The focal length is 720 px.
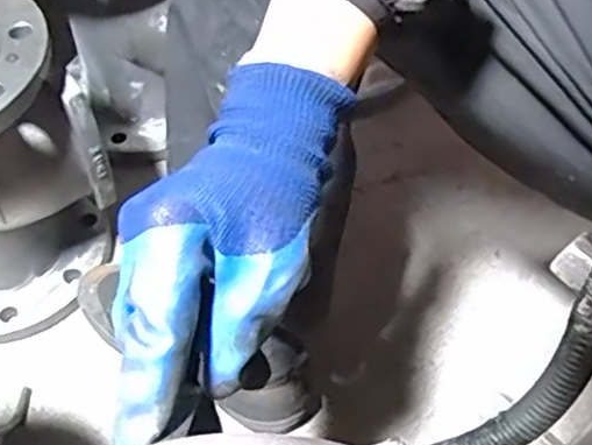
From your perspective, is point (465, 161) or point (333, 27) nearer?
point (333, 27)

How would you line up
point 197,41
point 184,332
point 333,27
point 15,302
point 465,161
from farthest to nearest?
1. point 465,161
2. point 15,302
3. point 197,41
4. point 333,27
5. point 184,332

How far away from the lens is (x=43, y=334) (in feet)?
2.154

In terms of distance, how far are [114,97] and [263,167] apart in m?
0.554

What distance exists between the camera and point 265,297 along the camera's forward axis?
0.932ft

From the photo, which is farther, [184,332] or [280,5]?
[280,5]

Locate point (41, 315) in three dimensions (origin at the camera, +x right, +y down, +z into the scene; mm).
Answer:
(-243, 88, 668)

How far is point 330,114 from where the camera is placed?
1.045 feet

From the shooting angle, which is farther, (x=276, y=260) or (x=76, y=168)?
(x=76, y=168)

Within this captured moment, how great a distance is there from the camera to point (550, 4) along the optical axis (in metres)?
0.379

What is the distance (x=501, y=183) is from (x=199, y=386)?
55.2 cm

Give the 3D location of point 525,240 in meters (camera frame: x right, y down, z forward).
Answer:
(0.226, 0.019, 0.734)

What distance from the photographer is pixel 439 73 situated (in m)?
0.420

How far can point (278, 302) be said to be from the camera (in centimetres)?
28.6

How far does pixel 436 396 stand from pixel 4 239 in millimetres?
408

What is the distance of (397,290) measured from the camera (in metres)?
0.690

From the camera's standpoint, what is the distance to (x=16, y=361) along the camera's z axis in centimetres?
63.6

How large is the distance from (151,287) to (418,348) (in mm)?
439

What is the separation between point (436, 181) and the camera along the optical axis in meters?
0.776

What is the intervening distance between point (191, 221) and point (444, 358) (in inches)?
17.21

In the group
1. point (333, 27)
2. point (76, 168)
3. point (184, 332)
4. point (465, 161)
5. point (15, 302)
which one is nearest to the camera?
point (184, 332)

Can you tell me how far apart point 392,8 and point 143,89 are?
502mm

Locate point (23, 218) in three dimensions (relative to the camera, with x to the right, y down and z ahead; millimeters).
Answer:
(-236, -4, 612)
